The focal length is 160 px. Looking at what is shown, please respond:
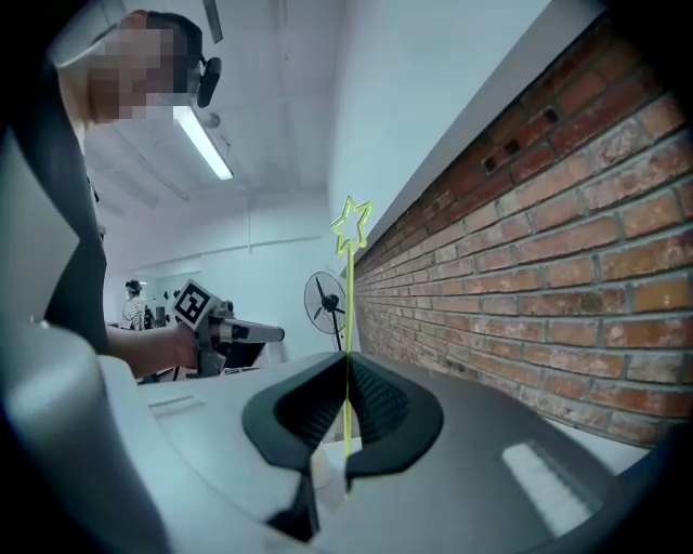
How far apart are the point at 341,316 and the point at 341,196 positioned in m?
1.369

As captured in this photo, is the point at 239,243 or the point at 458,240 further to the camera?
the point at 239,243

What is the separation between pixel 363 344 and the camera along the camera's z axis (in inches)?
84.77

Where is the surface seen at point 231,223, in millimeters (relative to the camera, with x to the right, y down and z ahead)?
(-2111, -917, 2508)

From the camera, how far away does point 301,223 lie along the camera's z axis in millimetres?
2699

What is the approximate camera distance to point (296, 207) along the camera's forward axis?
8.938 feet

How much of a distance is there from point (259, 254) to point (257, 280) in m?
0.438

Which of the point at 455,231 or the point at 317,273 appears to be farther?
the point at 317,273

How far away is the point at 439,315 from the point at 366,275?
39.95 inches

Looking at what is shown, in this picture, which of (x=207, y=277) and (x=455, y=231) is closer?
(x=455, y=231)

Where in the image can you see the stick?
[349, 325]

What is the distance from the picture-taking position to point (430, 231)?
58.3 centimetres

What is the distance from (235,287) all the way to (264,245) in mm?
865

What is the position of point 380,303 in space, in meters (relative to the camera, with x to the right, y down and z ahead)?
(0.258, 0.234, 1.273)

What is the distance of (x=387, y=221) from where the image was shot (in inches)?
29.51

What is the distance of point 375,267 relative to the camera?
128.8cm

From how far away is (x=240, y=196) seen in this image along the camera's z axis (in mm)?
2591

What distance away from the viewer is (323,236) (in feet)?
8.947
